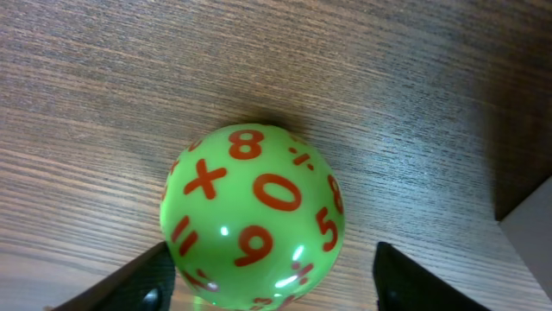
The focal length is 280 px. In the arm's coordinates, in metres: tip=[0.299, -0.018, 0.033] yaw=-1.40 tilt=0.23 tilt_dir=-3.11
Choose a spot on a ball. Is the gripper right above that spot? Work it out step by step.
Ball: at (252, 217)
Where the gripper would land: (273, 255)
Offset right in the picture: about -0.006 m
Offset up in the picture: about 0.024 m
Picture right, in the arm's axes = (cos(yaw), sin(yaw)) = (cos(-1.40), sin(-1.40)) = (0.170, -0.985)
Picture up, in the arm's axes = (-sin(yaw), cos(yaw)) = (0.985, 0.170)
Move = offset right * picture right + offset up * picture up = -0.006 * (0.170, -0.985) + 0.024 * (0.985, 0.170) = (0.023, 0.010) m
New position = tip + move = (0.299, -0.018) + (0.023, 0.010) = (0.322, -0.008) m
Distance to move = sqrt(0.023^2 + 0.010^2) = 0.025 m
Lined up (within 0.02 m)? 0.025 >= 0.02, so no
